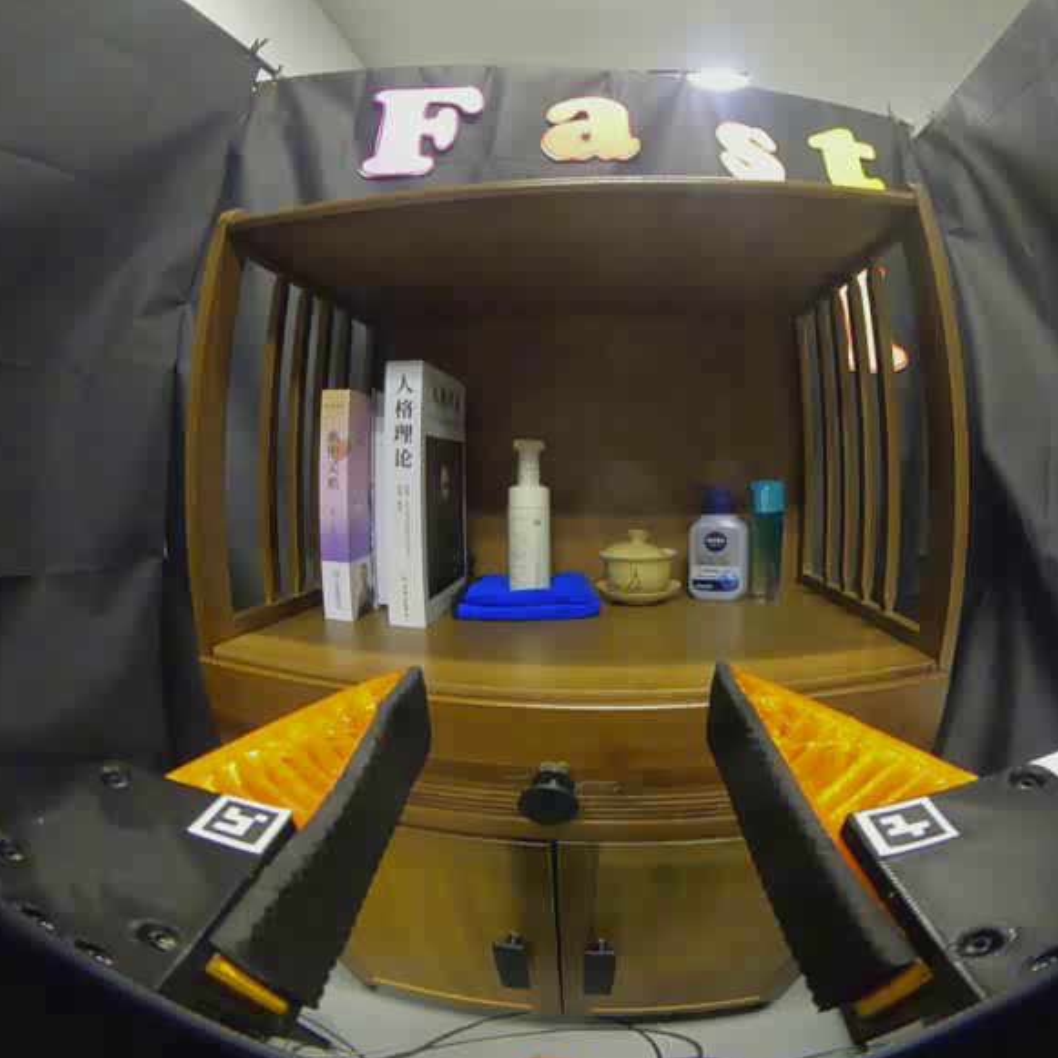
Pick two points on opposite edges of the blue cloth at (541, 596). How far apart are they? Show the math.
Physical span ≈ 12.7 cm
Edge pixels: (459, 600), (595, 594)
Apparent span = sqrt((595 - 459)^2 + (600 - 594)^2) = 136 px
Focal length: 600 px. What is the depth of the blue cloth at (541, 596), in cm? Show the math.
Distance from the camera = focal length * physical span / apparent span = 600 * 12.7 / 136 = 56.0 cm
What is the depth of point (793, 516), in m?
0.675
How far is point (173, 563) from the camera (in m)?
0.779
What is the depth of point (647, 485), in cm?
69.5
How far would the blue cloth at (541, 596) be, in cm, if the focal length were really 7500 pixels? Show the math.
Distance from the camera = focal length * physical span / apparent span = 7500 * 12.7 / 136 = 700.4 cm
